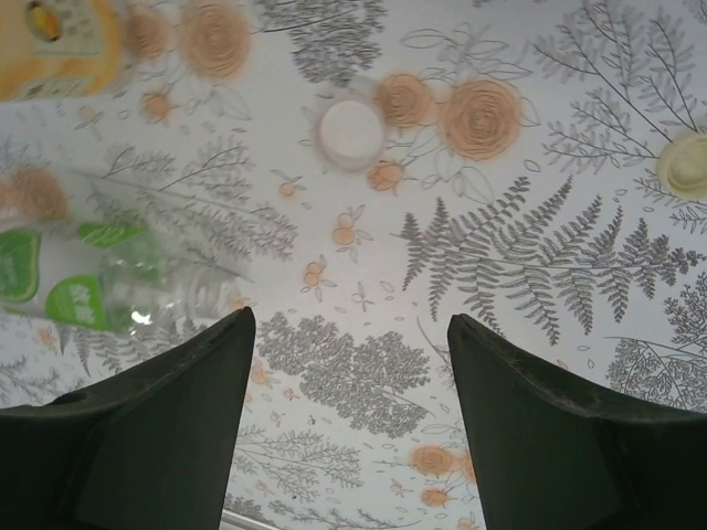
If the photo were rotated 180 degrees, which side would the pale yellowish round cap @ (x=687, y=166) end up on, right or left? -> Left
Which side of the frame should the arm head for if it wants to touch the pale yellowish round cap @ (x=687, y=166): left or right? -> Right
